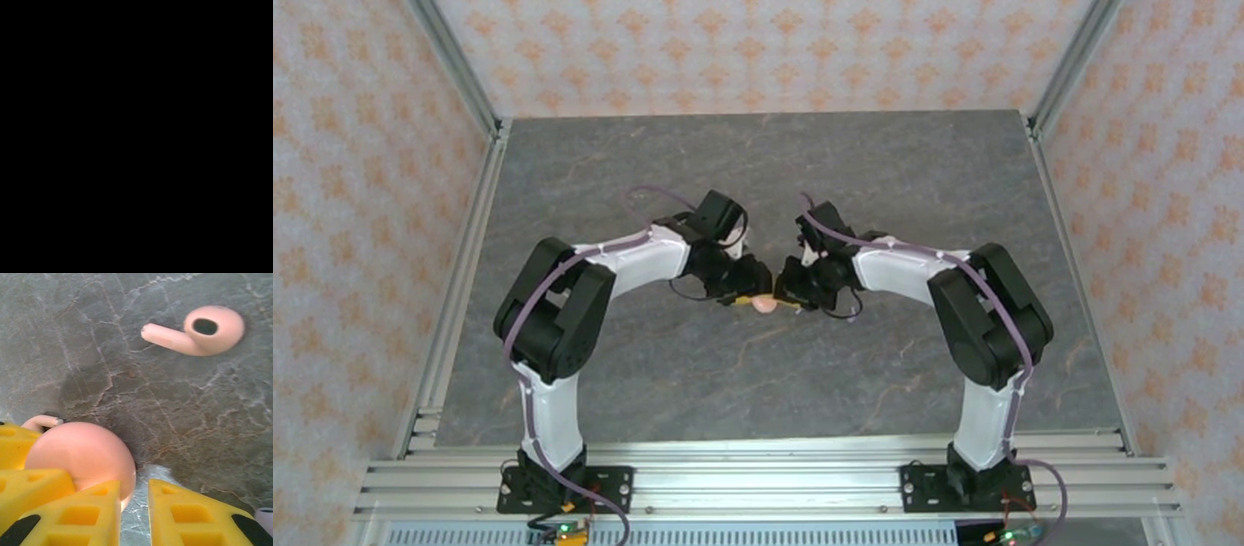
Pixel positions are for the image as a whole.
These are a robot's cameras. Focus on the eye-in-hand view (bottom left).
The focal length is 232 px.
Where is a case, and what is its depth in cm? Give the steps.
Pixel: (82, 454)
Opposite edges: (40, 436), (134, 479)
Span in pixels = √((134 - 40)² + (479 - 436)²) = 103 px
Actual span ≈ 4.5 cm
Depth = focal length × actual span / span in pixels = 232 × 4.5 / 103 = 10.1 cm
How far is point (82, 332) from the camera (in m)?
0.10
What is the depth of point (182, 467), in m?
0.09
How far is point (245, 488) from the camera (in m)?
0.08
